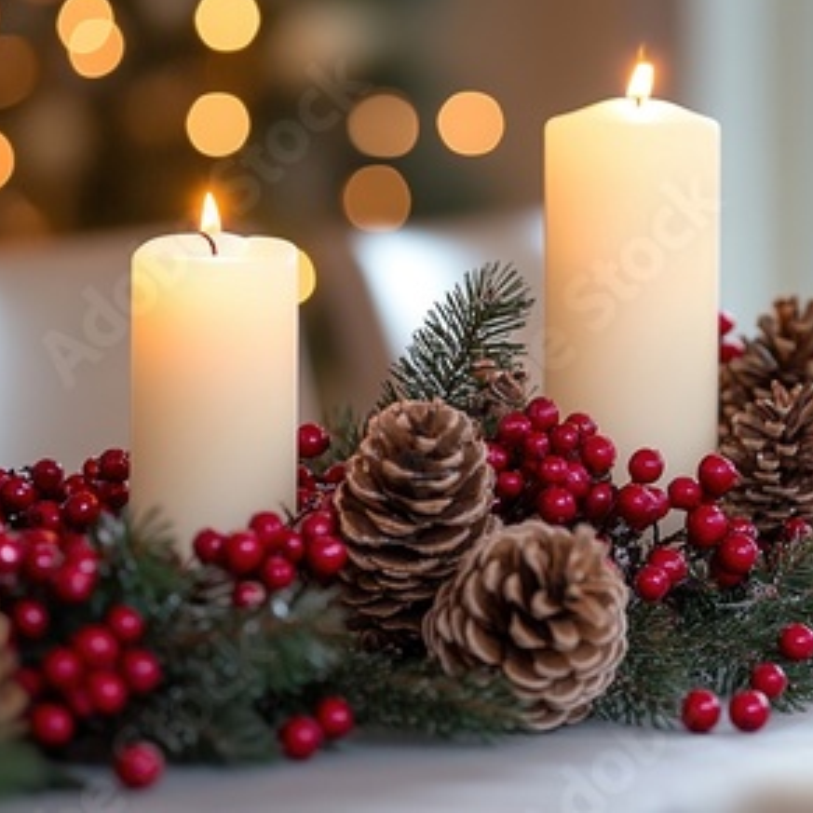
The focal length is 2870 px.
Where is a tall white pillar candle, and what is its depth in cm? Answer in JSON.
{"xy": [635, 272], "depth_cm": 117.6}
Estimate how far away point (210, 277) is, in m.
1.084
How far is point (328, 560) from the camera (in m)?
1.058
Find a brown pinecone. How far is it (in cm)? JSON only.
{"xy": [409, 515], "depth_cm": 108.0}
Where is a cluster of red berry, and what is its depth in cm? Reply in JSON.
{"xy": [51, 596], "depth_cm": 100.4}
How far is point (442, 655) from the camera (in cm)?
105.3
